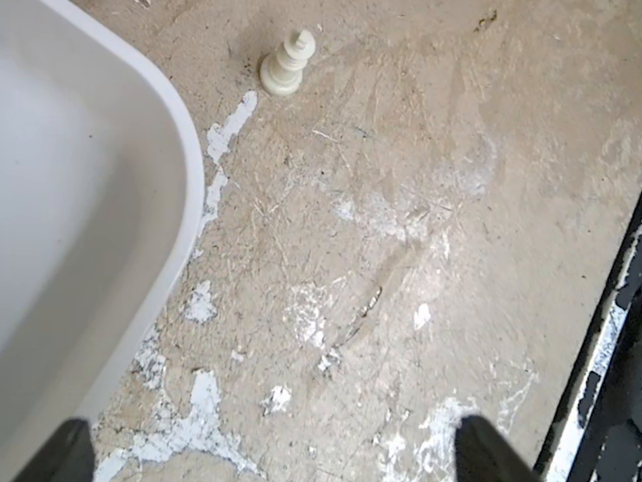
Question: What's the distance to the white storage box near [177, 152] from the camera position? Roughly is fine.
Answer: 19 cm

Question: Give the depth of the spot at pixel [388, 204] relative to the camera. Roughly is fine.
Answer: 27 cm

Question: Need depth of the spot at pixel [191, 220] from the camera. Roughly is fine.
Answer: 18 cm

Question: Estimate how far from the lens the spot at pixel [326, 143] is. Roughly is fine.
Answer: 26 cm

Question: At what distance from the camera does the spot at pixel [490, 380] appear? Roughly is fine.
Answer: 28 cm

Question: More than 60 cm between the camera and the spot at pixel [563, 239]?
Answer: no

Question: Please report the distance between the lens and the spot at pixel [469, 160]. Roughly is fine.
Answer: 28 cm

